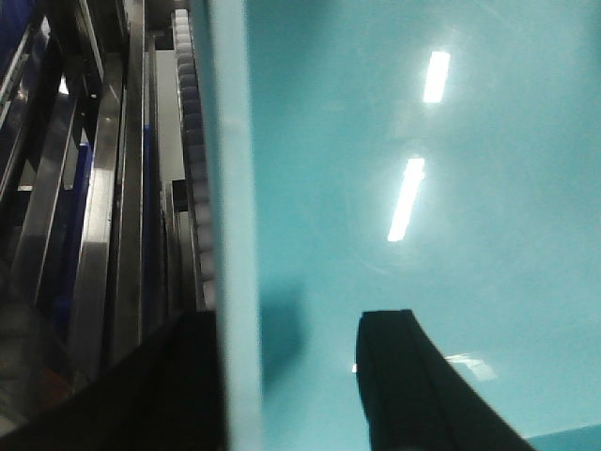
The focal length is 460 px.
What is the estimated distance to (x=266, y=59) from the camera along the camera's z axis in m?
0.156

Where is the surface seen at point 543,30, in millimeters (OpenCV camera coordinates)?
(87, -60, 160)

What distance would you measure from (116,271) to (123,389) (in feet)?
1.219

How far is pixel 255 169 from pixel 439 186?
0.221 ft

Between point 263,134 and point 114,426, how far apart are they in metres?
0.113

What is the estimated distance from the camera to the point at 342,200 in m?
0.169

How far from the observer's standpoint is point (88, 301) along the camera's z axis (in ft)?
1.280

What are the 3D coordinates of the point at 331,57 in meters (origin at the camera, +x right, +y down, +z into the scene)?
(0.014, -0.049, 0.156)

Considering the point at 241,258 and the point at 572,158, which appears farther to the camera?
the point at 572,158

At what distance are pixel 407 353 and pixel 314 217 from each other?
8.5 centimetres

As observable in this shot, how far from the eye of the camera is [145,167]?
562 millimetres

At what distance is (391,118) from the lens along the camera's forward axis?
0.163 metres

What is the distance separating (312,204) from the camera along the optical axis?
0.555 feet

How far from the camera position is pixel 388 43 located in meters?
0.155

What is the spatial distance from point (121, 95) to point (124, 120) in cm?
6.8

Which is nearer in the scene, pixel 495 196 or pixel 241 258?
pixel 241 258

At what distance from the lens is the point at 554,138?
17.3 cm

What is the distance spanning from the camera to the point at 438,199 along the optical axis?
6.71 inches

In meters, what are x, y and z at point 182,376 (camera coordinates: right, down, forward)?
(-0.019, 0.030, 0.083)

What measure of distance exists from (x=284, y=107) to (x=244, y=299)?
0.101 m

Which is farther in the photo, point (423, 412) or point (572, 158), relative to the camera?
point (572, 158)
